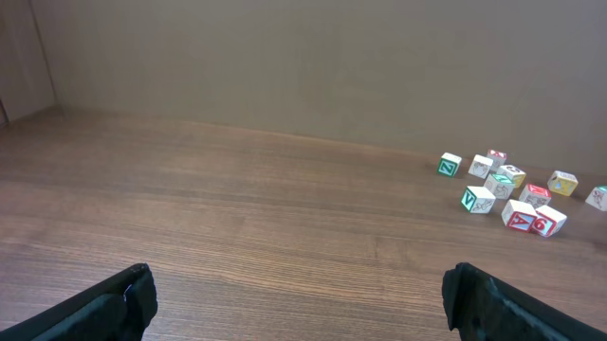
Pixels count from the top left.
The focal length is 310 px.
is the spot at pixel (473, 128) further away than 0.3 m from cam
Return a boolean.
true
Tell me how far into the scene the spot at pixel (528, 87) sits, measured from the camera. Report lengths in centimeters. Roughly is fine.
That's 55 cm.
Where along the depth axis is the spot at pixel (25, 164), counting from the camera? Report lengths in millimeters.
About 437 mm from the camera.
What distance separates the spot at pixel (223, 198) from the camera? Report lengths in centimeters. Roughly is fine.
It's about 42 cm away.
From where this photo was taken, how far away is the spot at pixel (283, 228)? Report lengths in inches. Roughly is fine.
The spot at pixel (283, 228) sits about 15 in away.
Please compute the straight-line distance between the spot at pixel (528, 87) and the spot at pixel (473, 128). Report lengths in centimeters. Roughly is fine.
About 11 cm, straight-line.
